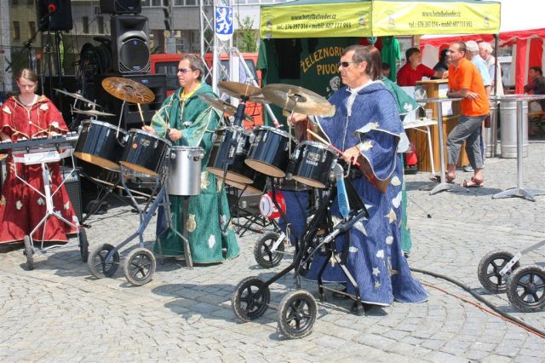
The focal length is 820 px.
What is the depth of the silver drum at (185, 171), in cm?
660.2
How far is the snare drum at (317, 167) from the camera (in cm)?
500.8
